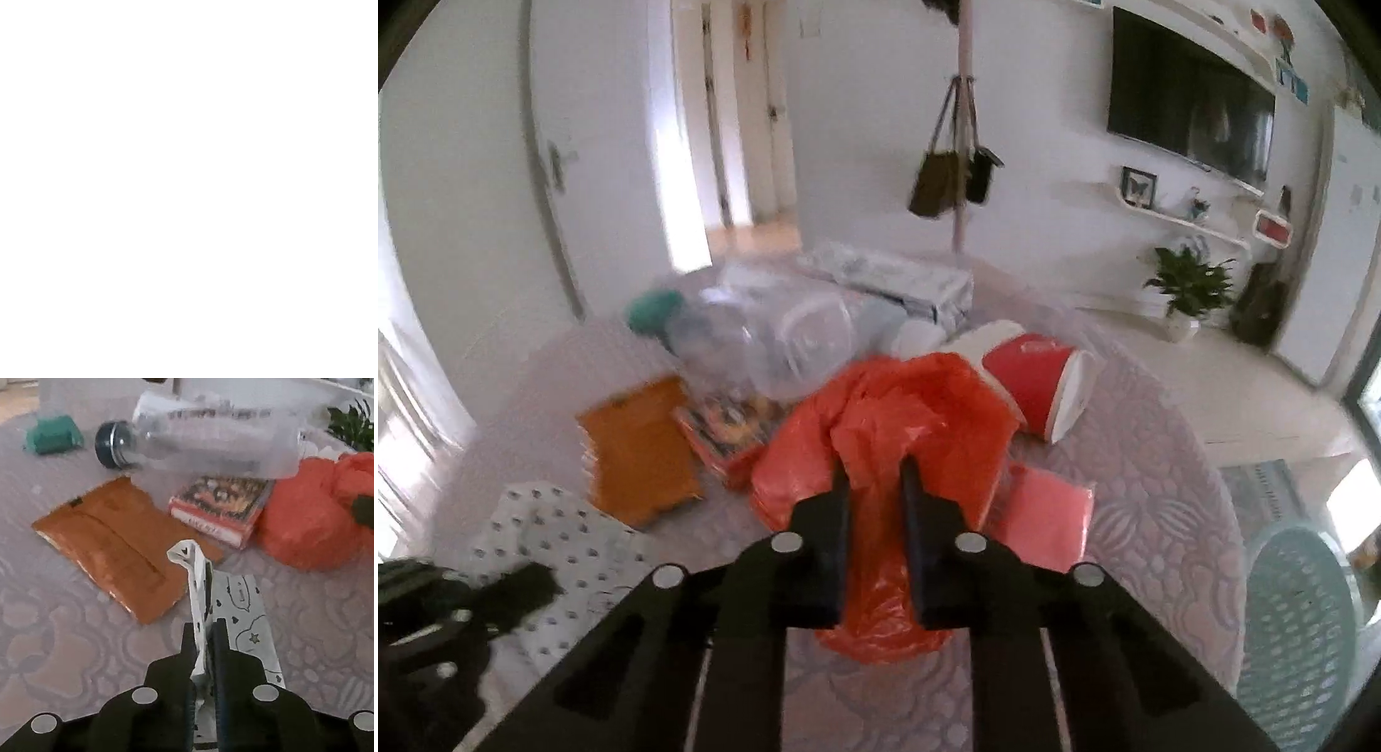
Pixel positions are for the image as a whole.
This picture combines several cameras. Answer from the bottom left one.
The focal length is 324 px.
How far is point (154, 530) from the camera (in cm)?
20.7
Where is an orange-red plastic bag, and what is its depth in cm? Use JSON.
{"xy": [310, 518], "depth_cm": 20.2}
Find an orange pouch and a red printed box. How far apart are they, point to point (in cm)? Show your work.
Orange pouch: pixel (113, 545), depth ≈ 19.2 cm
Red printed box: pixel (222, 504), depth ≈ 21.9 cm
Offset in the image plane ≈ 7.4 cm
Depth offset = 21.9 - 19.2 = 2.7 cm
Distance = √(offset in the image plane² + depth offset²) = √(7.4² + 2.7²) = 7.9 cm
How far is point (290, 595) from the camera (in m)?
0.195
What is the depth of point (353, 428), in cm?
174.8
